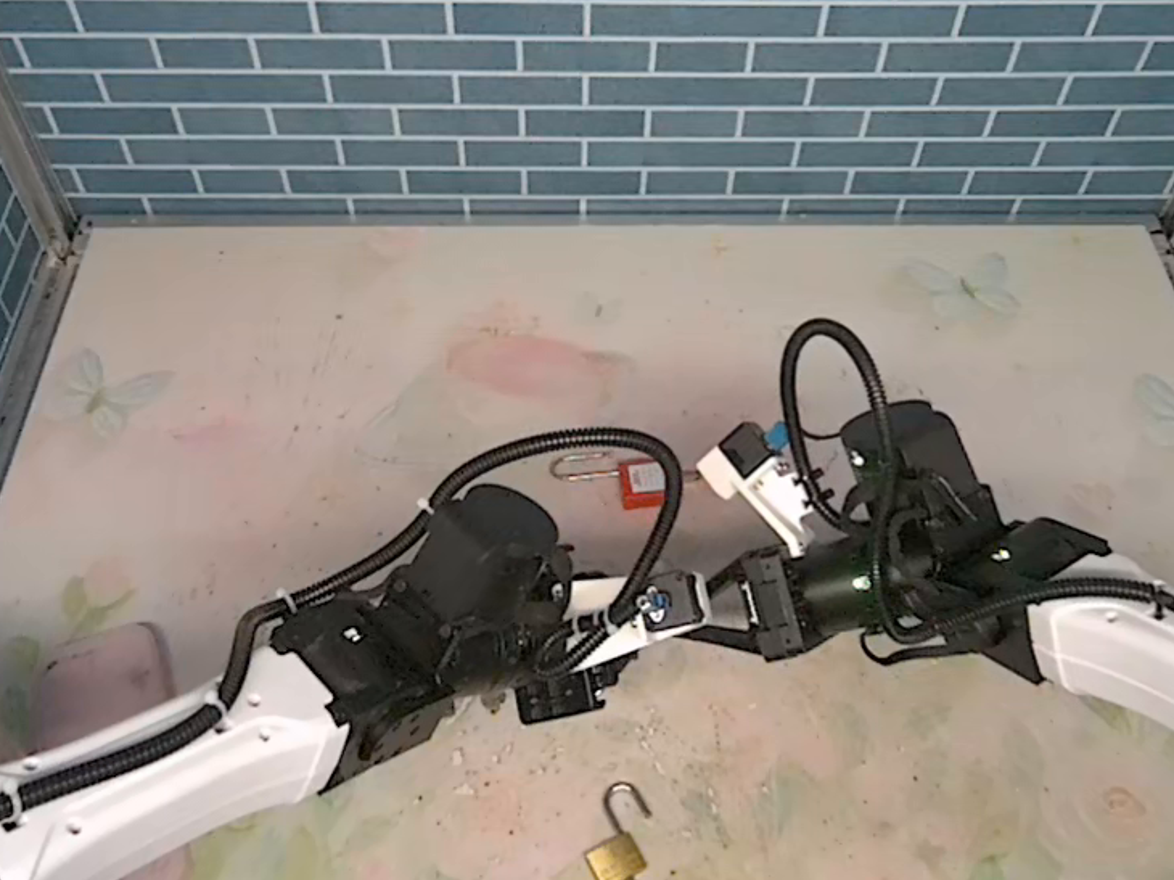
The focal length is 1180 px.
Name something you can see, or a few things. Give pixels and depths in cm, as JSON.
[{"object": "large brass padlock", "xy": [616, 863], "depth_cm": 83.9}]
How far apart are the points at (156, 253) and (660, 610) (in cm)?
77.1
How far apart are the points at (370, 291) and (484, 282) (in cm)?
11.5
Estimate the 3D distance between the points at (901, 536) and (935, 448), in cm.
5.4
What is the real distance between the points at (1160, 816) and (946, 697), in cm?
16.3
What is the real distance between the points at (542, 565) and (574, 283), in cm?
58.6
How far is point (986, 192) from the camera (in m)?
1.256
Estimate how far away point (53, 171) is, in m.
1.219
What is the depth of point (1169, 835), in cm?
85.2
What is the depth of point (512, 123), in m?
1.174
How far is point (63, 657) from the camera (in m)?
0.904
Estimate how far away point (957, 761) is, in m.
0.883
